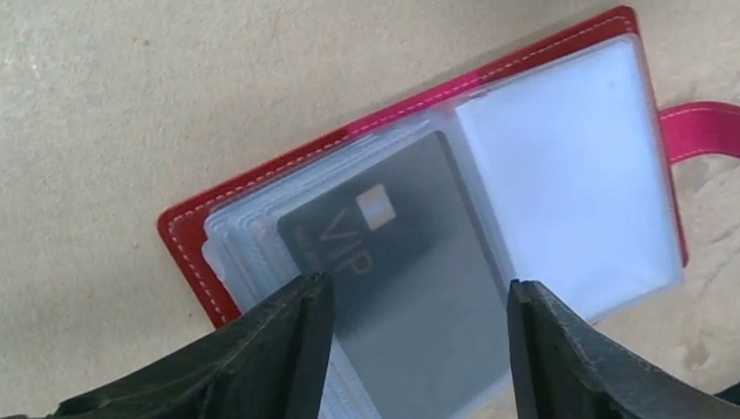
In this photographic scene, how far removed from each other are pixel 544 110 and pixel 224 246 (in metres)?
0.101

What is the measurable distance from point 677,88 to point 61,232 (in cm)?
20.1

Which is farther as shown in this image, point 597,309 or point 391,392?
point 597,309

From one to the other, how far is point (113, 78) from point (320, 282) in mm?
75

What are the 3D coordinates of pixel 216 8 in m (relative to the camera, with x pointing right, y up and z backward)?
(-0.040, 0.053, -0.161)

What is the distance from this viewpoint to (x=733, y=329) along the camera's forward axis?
0.240 m

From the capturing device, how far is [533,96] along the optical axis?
176 millimetres

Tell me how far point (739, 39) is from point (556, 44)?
81mm

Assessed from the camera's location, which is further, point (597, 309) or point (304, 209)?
point (597, 309)

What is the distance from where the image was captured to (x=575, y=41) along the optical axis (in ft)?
0.594

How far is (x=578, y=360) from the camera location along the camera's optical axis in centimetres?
8.7

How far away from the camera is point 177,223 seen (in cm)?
16.8

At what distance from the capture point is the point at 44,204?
0.543 feet

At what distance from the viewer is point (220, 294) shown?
174mm

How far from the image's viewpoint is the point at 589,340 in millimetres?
97

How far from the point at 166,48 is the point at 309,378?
92 mm

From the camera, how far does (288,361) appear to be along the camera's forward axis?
120 mm

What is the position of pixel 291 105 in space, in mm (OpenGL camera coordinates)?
(-22, 30, -172)

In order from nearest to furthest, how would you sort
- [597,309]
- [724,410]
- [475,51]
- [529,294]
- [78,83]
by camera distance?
[724,410] → [529,294] → [78,83] → [475,51] → [597,309]

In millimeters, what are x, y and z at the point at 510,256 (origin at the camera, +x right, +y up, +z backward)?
(45, -15, -186)

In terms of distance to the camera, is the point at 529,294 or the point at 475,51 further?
the point at 475,51

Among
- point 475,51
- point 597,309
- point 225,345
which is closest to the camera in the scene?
point 225,345

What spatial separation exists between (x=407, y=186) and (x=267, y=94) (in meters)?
0.047
